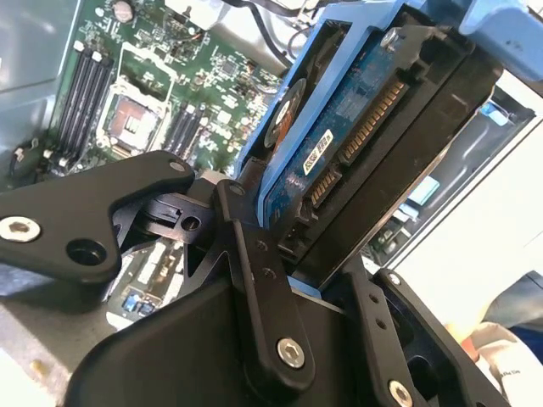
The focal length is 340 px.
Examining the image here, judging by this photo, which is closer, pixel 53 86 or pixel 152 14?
pixel 152 14

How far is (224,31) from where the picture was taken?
1.261 feet

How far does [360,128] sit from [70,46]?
41.7 cm

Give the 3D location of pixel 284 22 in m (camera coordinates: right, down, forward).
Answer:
(0.017, -0.204, 0.381)

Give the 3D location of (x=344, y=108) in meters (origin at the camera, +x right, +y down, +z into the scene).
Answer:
(0.023, -0.029, 0.106)

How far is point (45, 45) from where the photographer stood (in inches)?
13.61

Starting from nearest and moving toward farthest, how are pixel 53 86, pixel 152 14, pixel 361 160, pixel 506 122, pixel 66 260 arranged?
pixel 66 260, pixel 361 160, pixel 506 122, pixel 152 14, pixel 53 86

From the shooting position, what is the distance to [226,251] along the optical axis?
93mm

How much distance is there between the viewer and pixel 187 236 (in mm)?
111

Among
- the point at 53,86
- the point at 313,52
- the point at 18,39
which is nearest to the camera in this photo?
the point at 313,52

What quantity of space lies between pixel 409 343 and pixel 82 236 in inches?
3.81

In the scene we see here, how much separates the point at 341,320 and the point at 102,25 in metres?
0.426

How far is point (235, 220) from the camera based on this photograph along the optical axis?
0.098 meters

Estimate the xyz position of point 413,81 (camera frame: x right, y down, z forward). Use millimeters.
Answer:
(37, -31, 86)

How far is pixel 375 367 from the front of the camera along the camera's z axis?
0.243 feet

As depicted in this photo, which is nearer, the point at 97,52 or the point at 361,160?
the point at 361,160

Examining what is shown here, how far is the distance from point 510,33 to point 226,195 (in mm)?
84

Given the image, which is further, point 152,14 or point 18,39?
point 152,14

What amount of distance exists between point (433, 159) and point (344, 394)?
0.062 metres

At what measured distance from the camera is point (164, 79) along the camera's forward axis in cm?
40.1

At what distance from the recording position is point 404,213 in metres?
0.315

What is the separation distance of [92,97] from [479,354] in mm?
1055

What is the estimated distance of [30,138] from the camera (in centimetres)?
41.9
